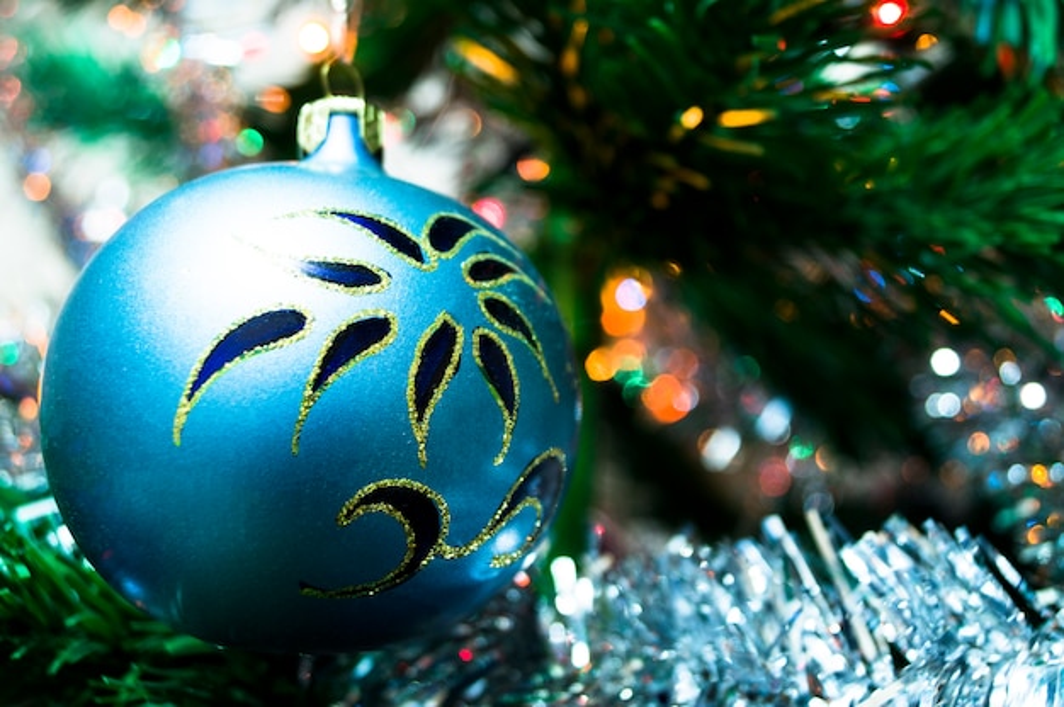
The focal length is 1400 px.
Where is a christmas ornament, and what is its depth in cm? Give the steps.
Location: (311, 401)
Endpoints: (46, 437), (571, 366)
Apparent span = sqrt((571 - 46)^2 + (437 - 366)^2) = 530 px
Physical span: about 7.9 cm
Distance = focal length * physical span / apparent span = 1400 * 7.9 / 530 = 20.9 cm
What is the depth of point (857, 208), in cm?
26.6
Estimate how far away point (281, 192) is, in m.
0.217
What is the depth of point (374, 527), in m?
0.206
